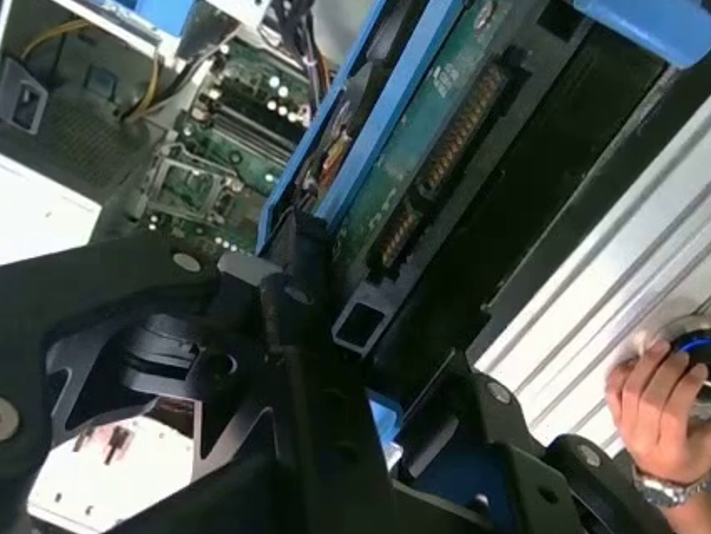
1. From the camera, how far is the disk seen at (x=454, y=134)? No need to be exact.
The disk seen at (x=454, y=134) sits 12 cm from the camera.
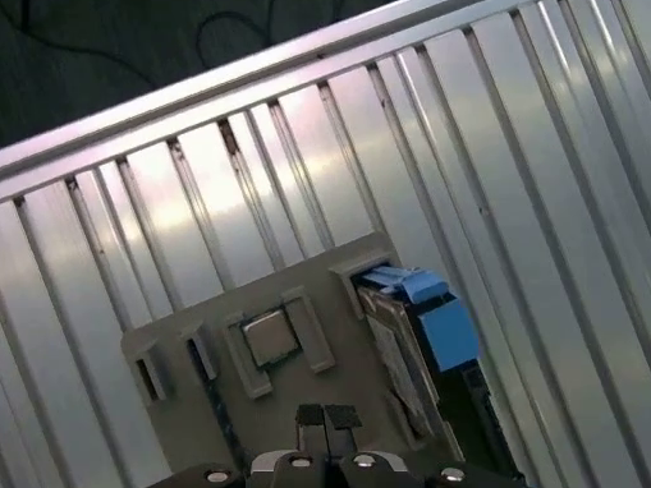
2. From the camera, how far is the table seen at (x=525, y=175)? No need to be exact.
The table seen at (x=525, y=175) sits 40 cm from the camera.
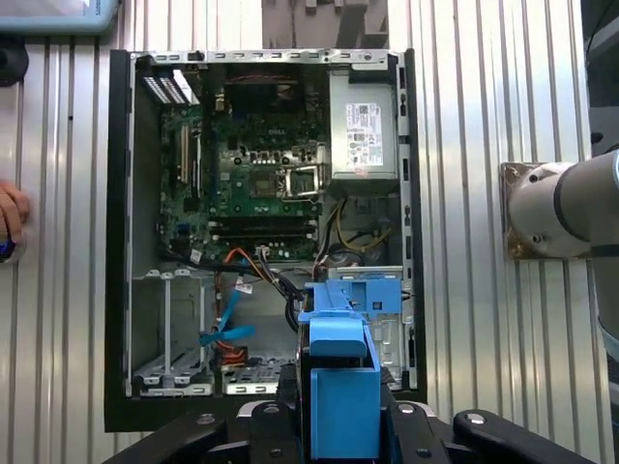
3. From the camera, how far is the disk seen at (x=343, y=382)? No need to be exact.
The disk seen at (x=343, y=382) sits 12 cm from the camera.
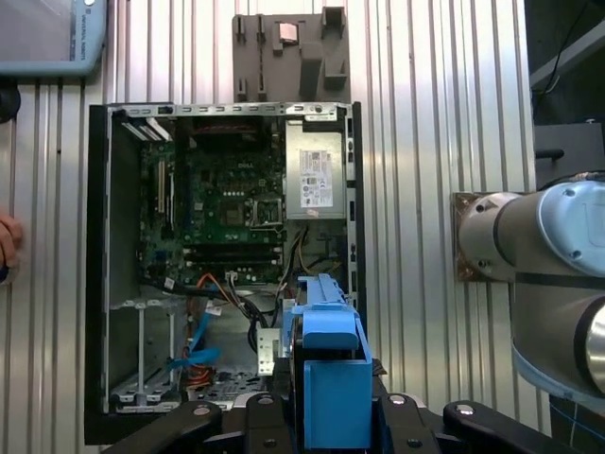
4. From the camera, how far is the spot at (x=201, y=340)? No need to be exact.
The spot at (x=201, y=340) sits 63 cm from the camera.
